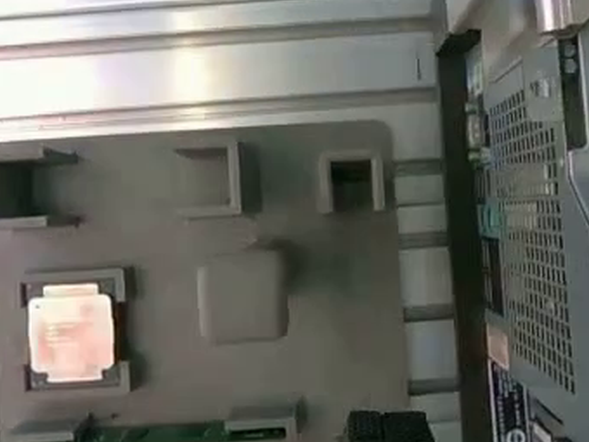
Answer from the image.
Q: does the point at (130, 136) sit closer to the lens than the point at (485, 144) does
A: no
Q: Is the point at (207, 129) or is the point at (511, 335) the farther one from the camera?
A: point at (207, 129)
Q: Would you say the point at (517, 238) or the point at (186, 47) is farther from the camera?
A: point at (186, 47)
